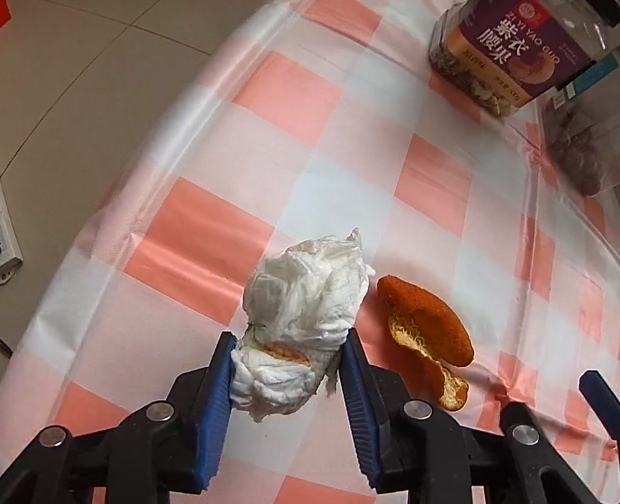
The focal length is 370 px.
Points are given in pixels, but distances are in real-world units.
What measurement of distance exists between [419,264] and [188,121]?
6.09 inches

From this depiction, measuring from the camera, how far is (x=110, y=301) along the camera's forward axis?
148 mm

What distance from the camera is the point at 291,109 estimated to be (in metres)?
0.209

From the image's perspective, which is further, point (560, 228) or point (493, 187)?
point (560, 228)

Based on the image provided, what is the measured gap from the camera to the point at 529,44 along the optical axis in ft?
0.666

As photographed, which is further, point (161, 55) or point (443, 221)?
point (161, 55)

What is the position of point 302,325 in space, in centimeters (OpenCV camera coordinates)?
(-0.2, 2.1, 10.4)

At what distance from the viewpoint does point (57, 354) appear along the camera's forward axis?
0.436 feet

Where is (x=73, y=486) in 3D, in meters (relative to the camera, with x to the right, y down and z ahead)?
(-0.050, 0.051, 0.054)

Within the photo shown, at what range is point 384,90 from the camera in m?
0.241

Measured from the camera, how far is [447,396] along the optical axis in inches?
7.12

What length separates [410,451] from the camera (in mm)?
68

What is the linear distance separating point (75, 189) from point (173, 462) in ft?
1.464

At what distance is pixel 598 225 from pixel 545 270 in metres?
0.149

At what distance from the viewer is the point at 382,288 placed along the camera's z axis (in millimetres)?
187

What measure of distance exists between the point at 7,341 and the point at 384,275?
43.1 centimetres

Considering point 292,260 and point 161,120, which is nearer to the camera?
point 292,260

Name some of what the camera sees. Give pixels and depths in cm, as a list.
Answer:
- orange peel (427, 329): 18.9 cm
- checked tablecloth (356, 145): 21.8 cm
- crumpled white tissue wad (302, 311): 10.4 cm
